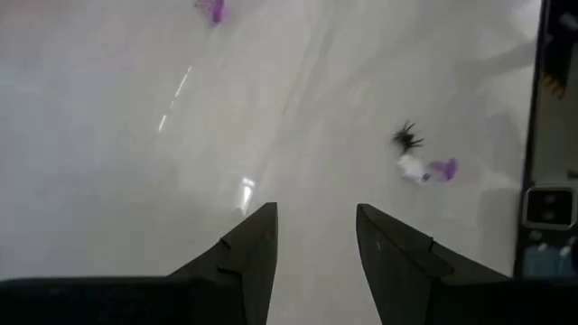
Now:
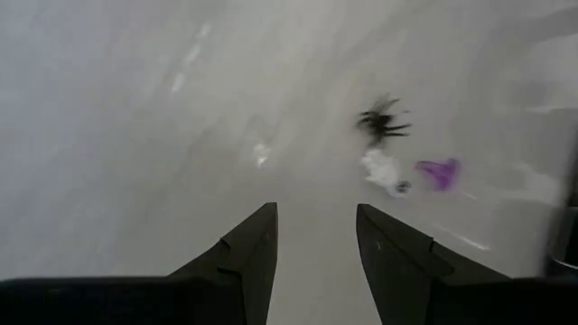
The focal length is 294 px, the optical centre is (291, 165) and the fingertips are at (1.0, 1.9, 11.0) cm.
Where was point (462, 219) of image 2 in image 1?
[462, 202]
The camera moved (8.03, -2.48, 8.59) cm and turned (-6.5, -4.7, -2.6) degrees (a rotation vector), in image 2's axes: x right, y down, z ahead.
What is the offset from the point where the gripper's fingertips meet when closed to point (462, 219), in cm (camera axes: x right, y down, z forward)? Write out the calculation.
Same point in image 1: (462, 202)
Lens distortion: small
Corrected for the turn = (462, 202) rotated by (6.5, 4.7, 2.6) degrees = (493, 178)
Disparity in y = 178 - 219 = -41 px
Pixels from centre = 178 - 165 = 13 px
Depth = (focal length × move down - pixels from centre × move ahead) / disparity = (294 × (-2.48) - 13 × 8.59) / (-41) = (-729.12 - 111.67) / (-41) = -840.79 / (-41) = 20.5 cm
Right of the camera ≈ 12.1 cm
Down from the camera ≈ 3.8 cm
From the fingertips = (right, down, depth) - fingertips = (12.1, 3.8, 20.5) - (1.0, 1.9, 11.0) = (11.1, 1.9, 9.5) cm
Is that point where the fingertips would close? no
